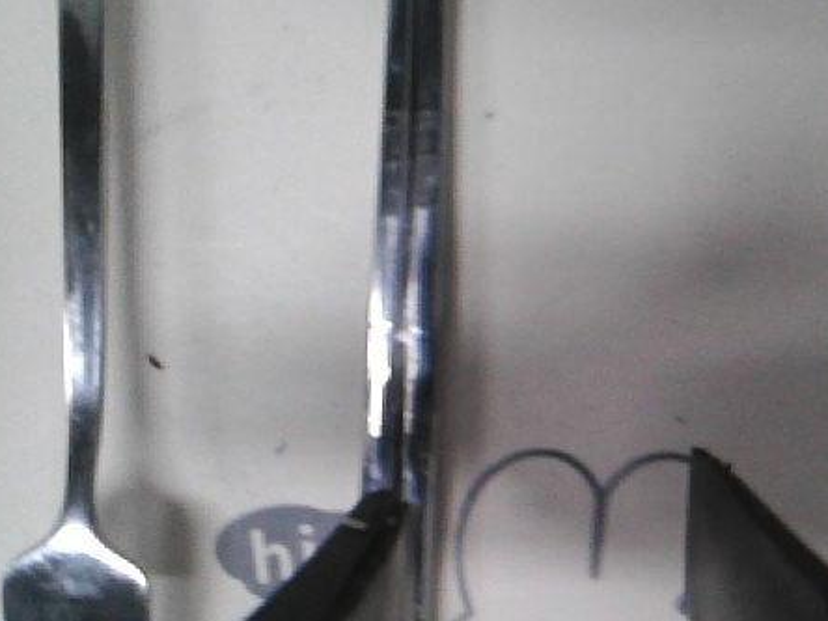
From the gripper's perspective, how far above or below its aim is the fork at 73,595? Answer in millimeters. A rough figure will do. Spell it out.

Down twenty-four millimetres.

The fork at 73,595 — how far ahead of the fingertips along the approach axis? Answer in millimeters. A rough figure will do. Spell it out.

Twenty-three millimetres.

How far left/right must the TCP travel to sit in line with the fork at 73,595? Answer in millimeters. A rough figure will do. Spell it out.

Left seventy-seven millimetres.

